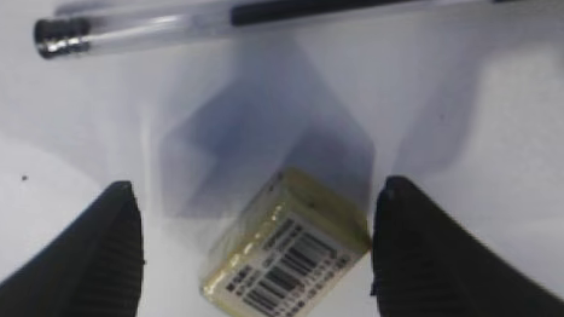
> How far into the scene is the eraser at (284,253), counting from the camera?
11.9 cm.
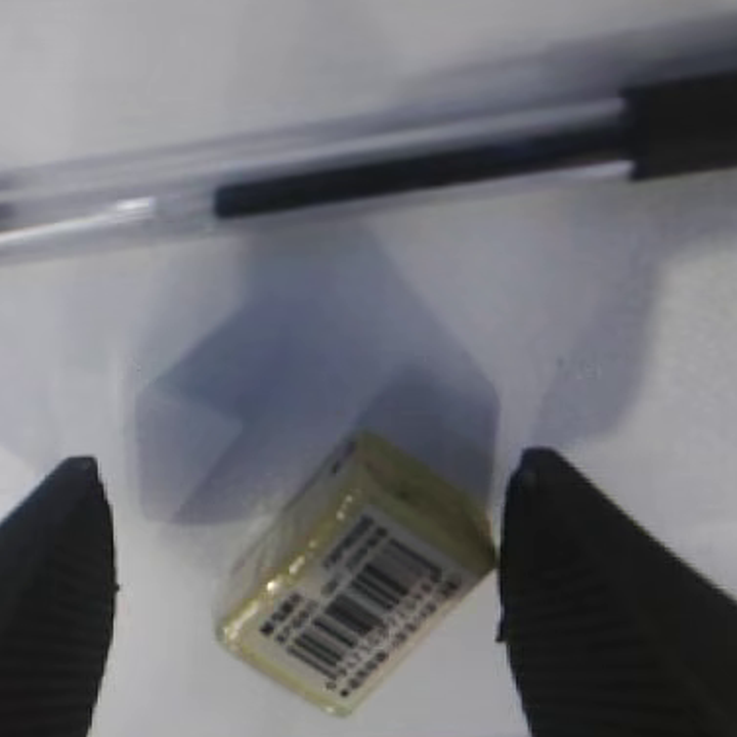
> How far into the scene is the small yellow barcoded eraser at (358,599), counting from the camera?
12.0 cm.
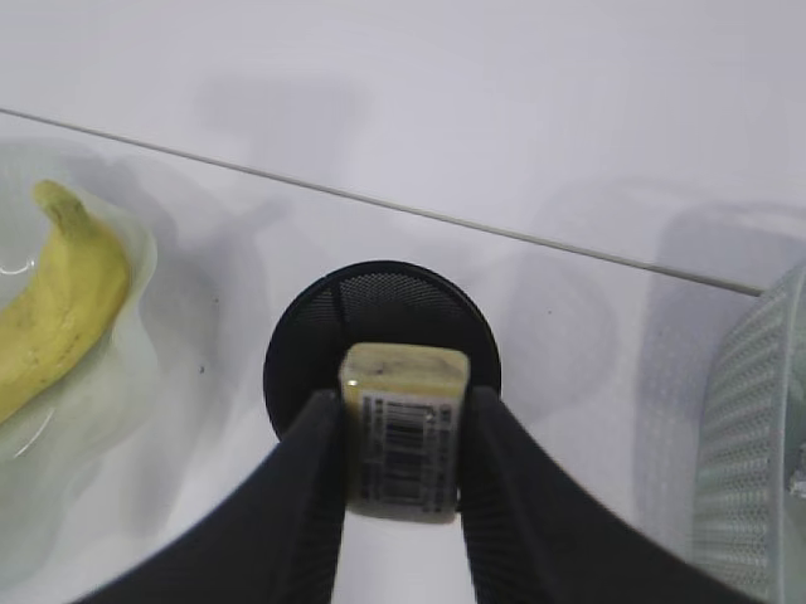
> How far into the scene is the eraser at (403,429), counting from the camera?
10.7 cm.
